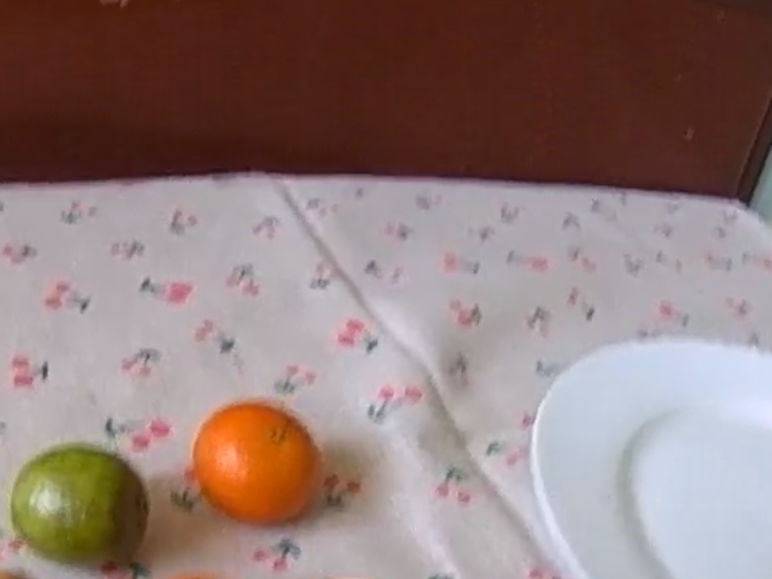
Suppose the left side of the image were blacked out. Would the orange @ (255,461) be hidden?
=> yes
If a robot used the green fruit @ (77,503)'s position as its estimate of where the orange @ (255,461) is, which way would that estimate be off in the image, left or right?
=> left
